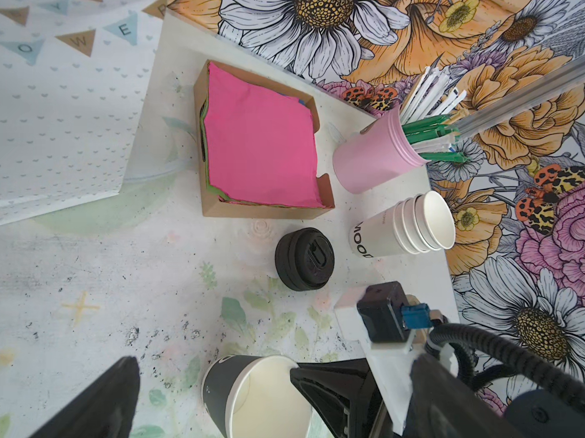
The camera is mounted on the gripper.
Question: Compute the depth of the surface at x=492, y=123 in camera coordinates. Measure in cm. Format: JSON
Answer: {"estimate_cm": 80}

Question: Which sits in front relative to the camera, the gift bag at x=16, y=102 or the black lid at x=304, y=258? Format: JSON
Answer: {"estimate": "gift bag"}

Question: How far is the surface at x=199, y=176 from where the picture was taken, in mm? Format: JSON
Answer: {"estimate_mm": 398}

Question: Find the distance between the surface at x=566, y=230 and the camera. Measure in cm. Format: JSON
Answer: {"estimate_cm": 66}

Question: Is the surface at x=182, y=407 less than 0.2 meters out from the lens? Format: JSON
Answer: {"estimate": false}

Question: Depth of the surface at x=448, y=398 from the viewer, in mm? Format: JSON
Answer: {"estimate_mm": 79}

